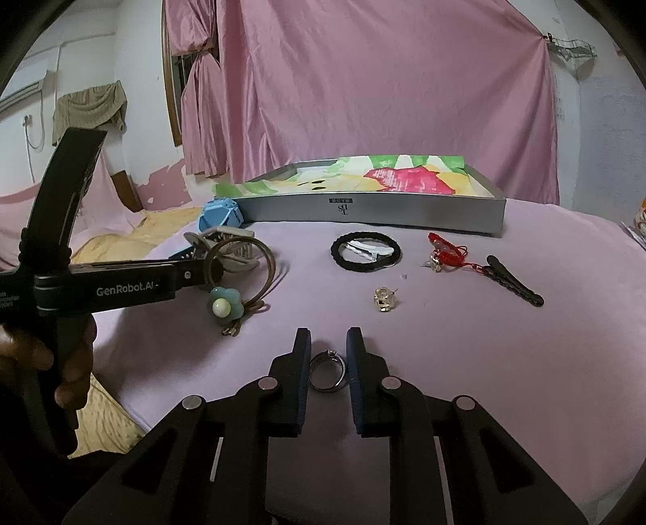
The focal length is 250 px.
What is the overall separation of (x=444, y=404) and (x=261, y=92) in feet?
4.018

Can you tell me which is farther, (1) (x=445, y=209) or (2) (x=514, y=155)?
(2) (x=514, y=155)

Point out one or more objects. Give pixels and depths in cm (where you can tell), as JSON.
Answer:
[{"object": "tablecloth", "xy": [464, 343], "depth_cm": 11.5}, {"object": "ring", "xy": [328, 370]}]

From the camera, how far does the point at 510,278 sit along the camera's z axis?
0.142m

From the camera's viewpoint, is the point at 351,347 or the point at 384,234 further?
the point at 384,234

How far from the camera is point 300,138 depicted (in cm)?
95.9

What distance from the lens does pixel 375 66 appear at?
74.7 cm

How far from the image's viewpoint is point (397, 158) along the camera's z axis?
0.406m

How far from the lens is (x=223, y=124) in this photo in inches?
48.99

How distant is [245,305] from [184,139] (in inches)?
69.95

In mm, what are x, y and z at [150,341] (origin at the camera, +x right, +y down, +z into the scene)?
(-124, 49, 141)

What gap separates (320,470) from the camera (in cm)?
7.4

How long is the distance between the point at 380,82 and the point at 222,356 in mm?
1096

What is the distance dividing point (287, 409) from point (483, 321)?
12.1cm

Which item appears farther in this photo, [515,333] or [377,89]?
[377,89]

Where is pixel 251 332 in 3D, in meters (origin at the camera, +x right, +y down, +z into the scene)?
(-0.044, 0.036, 0.142)

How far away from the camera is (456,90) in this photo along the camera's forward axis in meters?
0.700

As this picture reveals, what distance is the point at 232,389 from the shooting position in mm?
110
